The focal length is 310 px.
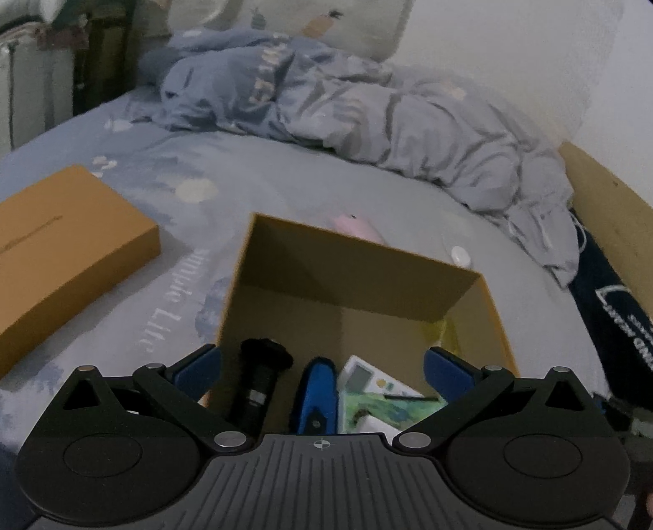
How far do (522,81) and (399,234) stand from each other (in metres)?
1.160

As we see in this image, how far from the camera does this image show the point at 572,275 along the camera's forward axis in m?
0.739

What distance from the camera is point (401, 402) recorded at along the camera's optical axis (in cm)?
26.1

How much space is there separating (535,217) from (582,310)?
356mm

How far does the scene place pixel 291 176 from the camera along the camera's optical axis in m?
0.643

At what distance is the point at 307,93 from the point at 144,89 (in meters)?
0.617

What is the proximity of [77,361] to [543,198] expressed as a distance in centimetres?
126.8

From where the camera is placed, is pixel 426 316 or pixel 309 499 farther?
pixel 426 316

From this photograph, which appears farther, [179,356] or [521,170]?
[521,170]

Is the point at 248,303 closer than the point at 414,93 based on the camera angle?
Yes

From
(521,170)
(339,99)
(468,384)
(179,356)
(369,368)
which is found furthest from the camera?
(521,170)

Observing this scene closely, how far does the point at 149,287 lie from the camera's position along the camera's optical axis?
0.335m

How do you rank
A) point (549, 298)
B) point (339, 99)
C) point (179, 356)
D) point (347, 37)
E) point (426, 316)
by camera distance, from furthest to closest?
point (347, 37) > point (339, 99) > point (549, 298) > point (426, 316) > point (179, 356)

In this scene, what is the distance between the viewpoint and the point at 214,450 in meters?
0.055

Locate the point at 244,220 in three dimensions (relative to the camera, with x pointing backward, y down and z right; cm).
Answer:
(-48.4, -7.1, -13.0)

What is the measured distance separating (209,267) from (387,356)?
25.5cm

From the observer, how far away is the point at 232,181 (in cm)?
56.0

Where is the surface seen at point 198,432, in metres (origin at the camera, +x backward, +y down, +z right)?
(-0.060, 0.038, -0.029)

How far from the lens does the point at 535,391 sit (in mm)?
73

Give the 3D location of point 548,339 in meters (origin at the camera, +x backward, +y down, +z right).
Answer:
(-0.520, 0.151, 0.461)

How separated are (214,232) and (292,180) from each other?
0.808 feet

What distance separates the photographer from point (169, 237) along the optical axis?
40.6cm

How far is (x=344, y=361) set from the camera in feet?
1.154
